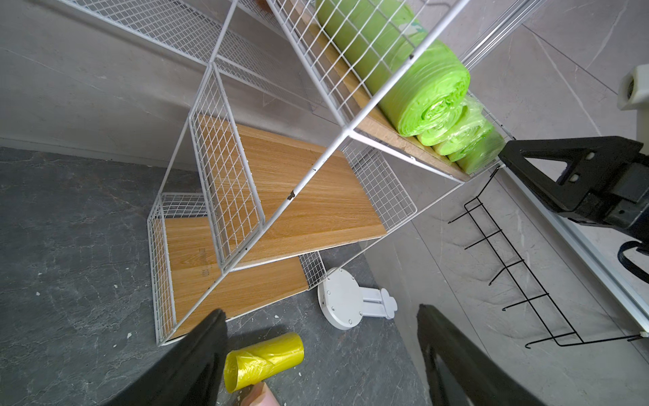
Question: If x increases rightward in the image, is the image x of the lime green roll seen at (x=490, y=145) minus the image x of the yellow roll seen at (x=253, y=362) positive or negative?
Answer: positive

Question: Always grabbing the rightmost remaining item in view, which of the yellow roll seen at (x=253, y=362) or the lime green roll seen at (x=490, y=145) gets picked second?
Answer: the yellow roll

